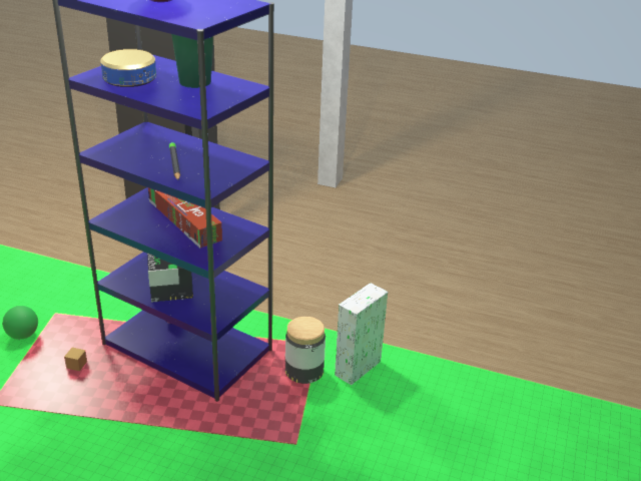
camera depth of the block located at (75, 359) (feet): 4.8
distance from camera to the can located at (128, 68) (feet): 4.0
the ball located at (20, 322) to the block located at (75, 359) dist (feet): 0.5
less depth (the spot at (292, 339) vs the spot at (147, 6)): spot at (147, 6)
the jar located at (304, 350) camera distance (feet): 4.6
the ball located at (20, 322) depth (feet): 4.9
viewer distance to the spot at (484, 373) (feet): 4.9
